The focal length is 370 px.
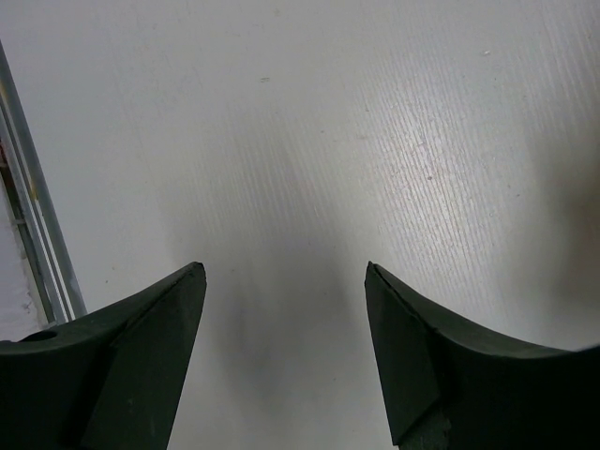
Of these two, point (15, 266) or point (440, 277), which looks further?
point (15, 266)

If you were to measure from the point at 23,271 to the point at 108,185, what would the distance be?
0.353 ft

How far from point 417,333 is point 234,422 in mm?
253

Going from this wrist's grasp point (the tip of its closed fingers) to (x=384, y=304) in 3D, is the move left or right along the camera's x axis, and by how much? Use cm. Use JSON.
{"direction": "right", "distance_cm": 3.3}

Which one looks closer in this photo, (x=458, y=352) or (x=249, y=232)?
(x=458, y=352)

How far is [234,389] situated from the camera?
287mm

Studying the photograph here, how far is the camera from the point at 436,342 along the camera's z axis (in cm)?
7.6

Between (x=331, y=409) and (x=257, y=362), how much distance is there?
0.217 feet

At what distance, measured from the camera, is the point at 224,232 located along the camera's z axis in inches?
11.06

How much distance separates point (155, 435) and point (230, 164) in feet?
0.681

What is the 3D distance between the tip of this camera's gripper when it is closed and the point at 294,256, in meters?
0.124

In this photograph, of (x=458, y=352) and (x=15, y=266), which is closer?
(x=458, y=352)

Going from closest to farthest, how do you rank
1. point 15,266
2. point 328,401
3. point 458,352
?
point 458,352 < point 328,401 < point 15,266

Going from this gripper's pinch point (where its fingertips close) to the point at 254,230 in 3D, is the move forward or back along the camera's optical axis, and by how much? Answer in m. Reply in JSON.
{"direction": "forward", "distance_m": 0.128}

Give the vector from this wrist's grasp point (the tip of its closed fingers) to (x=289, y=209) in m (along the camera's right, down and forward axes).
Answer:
(-0.002, -0.032, 0.123)

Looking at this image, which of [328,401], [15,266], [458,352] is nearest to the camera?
[458,352]

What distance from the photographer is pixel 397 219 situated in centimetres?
26.0

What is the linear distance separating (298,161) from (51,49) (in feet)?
0.742

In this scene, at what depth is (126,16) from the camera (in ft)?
0.932

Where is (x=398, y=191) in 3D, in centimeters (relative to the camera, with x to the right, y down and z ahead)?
(6.9, -2.7, 25.9)

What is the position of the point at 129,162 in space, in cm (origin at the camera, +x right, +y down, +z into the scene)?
(-13.6, -5.4, 29.1)

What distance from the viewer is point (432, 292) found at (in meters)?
0.259

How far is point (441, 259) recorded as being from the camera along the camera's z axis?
0.842 feet

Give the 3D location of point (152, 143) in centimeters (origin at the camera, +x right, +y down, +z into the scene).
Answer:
(-11.6, -6.8, 28.7)

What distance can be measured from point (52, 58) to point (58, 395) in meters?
0.333

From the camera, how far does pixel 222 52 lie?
27.3 cm

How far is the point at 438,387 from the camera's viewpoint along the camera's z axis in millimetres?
73
